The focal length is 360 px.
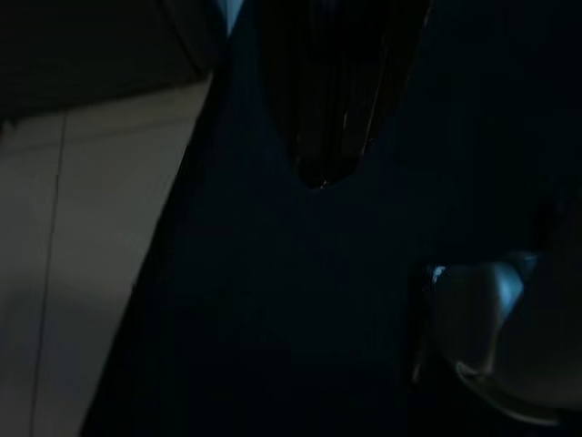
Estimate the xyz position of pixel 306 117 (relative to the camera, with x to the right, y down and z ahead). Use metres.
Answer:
(0.003, -0.023, 0.076)

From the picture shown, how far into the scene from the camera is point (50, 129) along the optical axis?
0.861m

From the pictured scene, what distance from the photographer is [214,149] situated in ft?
2.532

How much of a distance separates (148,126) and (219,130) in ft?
0.572

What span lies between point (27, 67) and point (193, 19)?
36.9 centimetres

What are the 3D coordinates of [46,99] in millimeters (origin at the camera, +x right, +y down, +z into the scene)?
(-571, -298, 845)

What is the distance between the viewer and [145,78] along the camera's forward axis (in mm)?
826

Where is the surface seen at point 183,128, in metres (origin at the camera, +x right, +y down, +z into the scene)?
(-0.240, -0.218, 0.807)

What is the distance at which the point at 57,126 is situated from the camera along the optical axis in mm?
862

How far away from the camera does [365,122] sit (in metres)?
0.078

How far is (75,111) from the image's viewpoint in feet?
2.853

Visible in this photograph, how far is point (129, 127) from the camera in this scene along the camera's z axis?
828 mm

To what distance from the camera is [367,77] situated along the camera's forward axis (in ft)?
0.224

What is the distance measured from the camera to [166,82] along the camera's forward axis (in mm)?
834
